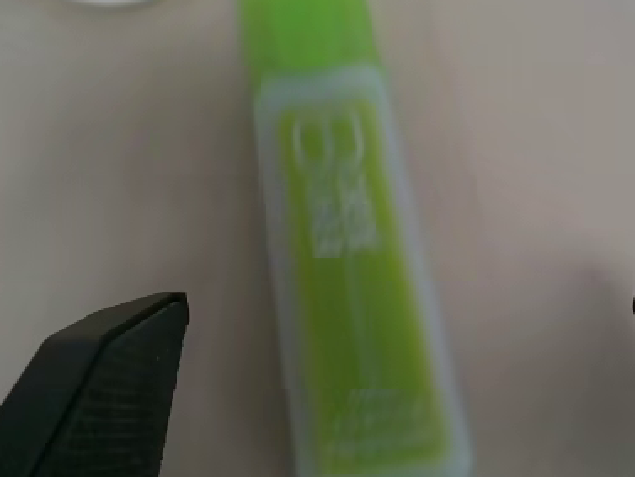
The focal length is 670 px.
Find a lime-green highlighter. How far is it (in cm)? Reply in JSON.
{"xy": [381, 444], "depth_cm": 9.7}
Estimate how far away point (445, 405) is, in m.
0.100
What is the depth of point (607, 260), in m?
0.122
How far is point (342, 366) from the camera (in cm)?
10.2
